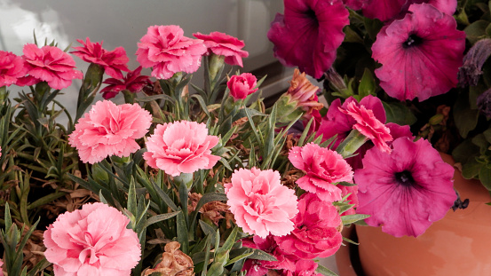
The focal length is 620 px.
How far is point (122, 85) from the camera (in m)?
0.458
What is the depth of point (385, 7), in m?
0.460
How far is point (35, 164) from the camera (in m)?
0.443
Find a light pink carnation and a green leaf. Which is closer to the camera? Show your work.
Light pink carnation: at (109, 130), depth ≈ 33.7 cm
Green leaf: at (399, 114), depth ≈ 49.4 cm
Depths: 33.7 < 49.4
Closer: light pink carnation
